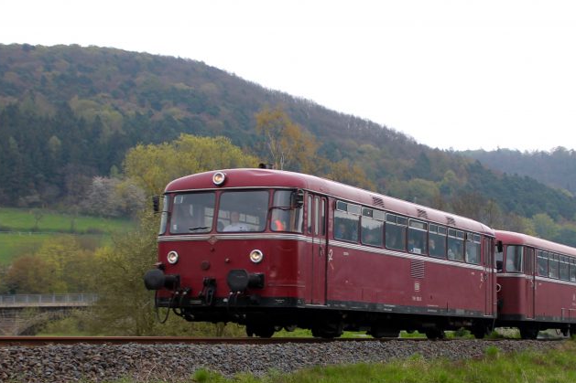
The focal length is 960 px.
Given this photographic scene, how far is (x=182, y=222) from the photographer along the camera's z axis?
61.2 ft

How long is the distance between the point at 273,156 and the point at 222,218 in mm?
35934

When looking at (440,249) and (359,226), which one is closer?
(359,226)

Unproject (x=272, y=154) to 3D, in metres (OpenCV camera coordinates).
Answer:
(-0.86, -2.10, 54.07)

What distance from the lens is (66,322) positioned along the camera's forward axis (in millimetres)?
49576

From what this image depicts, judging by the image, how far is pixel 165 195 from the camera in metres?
19.3

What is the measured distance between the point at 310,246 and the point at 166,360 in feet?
18.2

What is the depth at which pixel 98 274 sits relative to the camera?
37558mm

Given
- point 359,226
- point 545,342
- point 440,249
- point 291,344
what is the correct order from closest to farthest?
point 291,344
point 359,226
point 440,249
point 545,342

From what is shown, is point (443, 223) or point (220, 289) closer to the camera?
point (220, 289)

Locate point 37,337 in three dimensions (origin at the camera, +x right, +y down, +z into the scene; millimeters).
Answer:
(-4311, 2528, 16822)

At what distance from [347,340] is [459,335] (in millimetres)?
12536

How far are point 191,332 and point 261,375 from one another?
20503 millimetres

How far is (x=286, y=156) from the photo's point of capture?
5405 cm

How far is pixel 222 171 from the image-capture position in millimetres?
18785

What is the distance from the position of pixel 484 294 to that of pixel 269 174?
1110 cm

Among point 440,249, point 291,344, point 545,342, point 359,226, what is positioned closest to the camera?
point 291,344

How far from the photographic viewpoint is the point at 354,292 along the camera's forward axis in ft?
63.7

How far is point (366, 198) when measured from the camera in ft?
66.3

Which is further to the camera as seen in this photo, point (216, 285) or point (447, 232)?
point (447, 232)

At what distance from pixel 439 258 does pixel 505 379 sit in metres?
5.15

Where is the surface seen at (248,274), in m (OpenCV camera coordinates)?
(-0.70, 1.50, 17.29)

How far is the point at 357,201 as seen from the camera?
19.8 m
